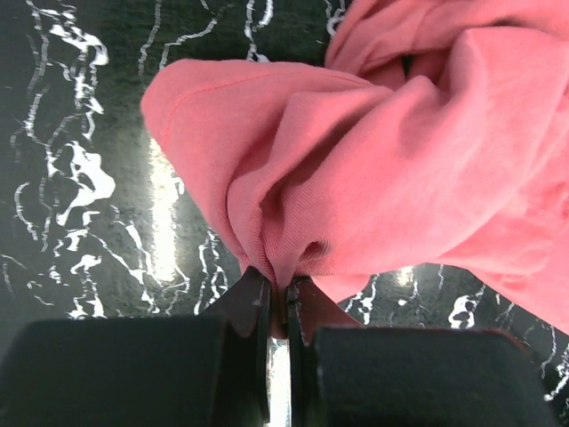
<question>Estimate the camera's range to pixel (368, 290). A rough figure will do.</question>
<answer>28 cm</answer>
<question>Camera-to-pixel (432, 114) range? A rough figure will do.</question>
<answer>17 cm</answer>
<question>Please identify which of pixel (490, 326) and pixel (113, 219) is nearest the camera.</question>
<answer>Pixel (113, 219)</answer>
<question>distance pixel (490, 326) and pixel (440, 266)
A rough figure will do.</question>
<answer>9 cm</answer>
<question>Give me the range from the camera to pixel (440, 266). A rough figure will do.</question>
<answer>28 cm</answer>
